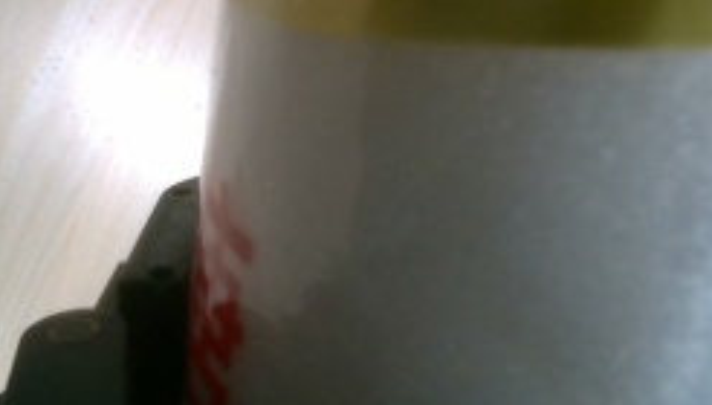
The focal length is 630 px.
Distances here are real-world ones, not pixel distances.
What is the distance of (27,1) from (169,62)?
0.105m

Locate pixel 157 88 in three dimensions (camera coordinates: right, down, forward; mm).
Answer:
(-97, -56, 298)

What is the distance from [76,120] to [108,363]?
0.664 ft

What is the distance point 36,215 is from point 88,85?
2.22 inches

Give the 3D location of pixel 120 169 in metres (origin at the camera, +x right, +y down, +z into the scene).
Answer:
(-0.112, -0.016, 0.289)

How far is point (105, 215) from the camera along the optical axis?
0.288m

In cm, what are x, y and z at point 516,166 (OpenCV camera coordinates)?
(1.4, -0.3, 5.6)

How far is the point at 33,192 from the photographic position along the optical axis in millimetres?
232

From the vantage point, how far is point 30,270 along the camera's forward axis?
246 millimetres

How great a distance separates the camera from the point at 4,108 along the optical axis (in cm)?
20.4

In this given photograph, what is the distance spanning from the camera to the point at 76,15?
0.225 meters

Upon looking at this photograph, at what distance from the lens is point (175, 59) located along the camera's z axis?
0.304 m

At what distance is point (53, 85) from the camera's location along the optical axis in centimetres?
22.3

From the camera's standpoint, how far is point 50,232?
25.2 cm

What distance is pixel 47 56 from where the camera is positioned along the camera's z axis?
0.215m

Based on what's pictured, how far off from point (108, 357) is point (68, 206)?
0.211m
